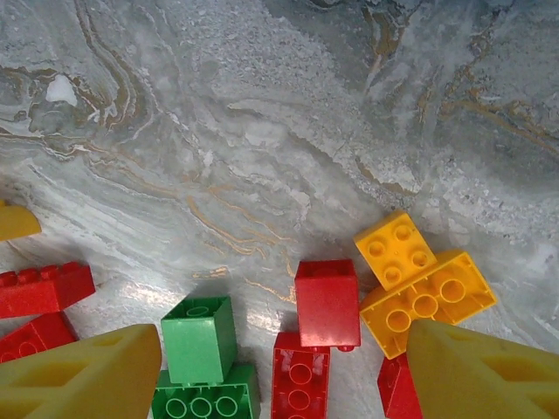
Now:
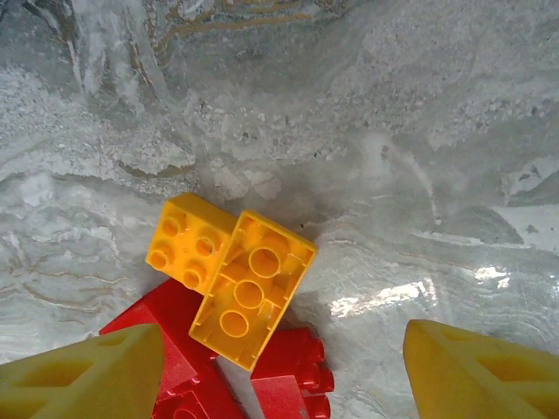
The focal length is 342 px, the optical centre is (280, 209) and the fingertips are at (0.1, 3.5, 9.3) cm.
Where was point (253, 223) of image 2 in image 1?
[463, 262]
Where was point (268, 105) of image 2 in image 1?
[495, 188]
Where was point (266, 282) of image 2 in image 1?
[441, 303]
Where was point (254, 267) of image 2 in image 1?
[443, 290]
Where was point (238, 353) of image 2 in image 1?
[387, 342]
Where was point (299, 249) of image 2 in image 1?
[483, 295]
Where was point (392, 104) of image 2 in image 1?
out of view
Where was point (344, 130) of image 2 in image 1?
[533, 232]
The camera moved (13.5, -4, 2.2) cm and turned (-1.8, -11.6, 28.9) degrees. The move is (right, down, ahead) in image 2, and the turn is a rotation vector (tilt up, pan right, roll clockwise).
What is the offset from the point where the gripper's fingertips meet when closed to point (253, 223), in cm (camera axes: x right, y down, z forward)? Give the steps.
In image 1: (463, 262)
Lens distortion: small
Corrected for the turn = (463, 262) rotated by (1.8, 11.6, -28.9) degrees = (562, 131)
Parallax in x = 562 − 253 = 309 px
Pixels from centre = 562 − 280 = 282 px
Depth = (focal length × move right − pixels from centre × move ahead) / parallax = (342 × 13.5 − 282 × 2.2) / 309 = (4617 − 620.4) / 309 = 3996.6 / 309 = 12.9 cm
Right of the camera = (x − centre x) × depth / focal length = (253 − 280) × 12.9 / 342 = -1.0 cm
Down from the camera = (y − centre y) × depth / focal length = (223 − 209) × 12.9 / 342 = 0.5 cm
Offset = (right, down, depth) − fingertips = (-1.0, 0.5, 12.9) − (0.1, 3.5, 9.3) = (-1.1, -3.0, 3.6) cm
If I closed now, would that point be between the fingertips? no
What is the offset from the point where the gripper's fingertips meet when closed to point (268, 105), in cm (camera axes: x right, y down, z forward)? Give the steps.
In image 1: (495, 188)
Lens distortion: small
Corrected for the turn = (495, 188) rotated by (1.8, 11.6, -28.9) degrees = (557, 36)
Parallax in x = 557 − 268 = 289 px
Pixels from centre = 557 − 280 = 277 px
Depth = (focal length × move right − pixels from centre × move ahead) / parallax = (342 × 13.5 − 277 × 2.2) / 289 = (4617 − 609.4) / 289 = 4007.6 / 289 = 13.9 cm
Right of the camera = (x − centre x) × depth / focal length = (268 − 280) × 13.9 / 342 = -0.5 cm
Down from the camera = (y − centre y) × depth / focal length = (105 − 209) × 13.9 / 342 = -4.2 cm
Offset = (right, down, depth) − fingertips = (-0.5, -4.2, 13.9) − (0.1, 3.5, 9.3) = (-0.6, -7.7, 4.6) cm
If I closed now, would that point be between the fingertips? no
